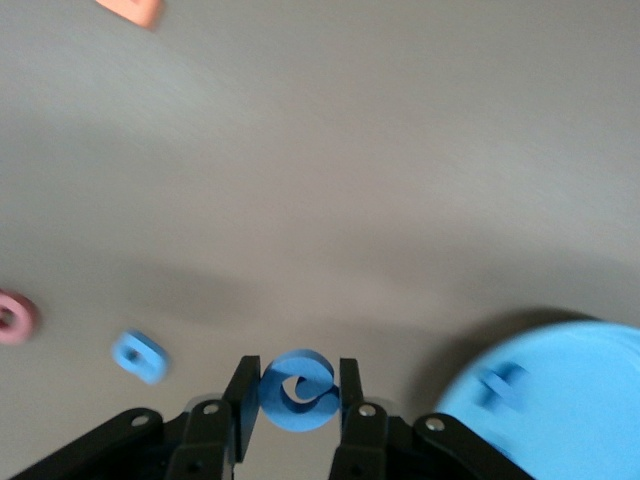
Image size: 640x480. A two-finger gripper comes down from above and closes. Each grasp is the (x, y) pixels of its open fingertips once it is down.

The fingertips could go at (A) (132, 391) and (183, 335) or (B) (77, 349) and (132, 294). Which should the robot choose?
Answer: A

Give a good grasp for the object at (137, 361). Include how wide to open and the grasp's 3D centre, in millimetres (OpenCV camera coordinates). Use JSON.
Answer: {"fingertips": [[127, 379], [162, 330]], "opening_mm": 46, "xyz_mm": [-121, 75, 262]}

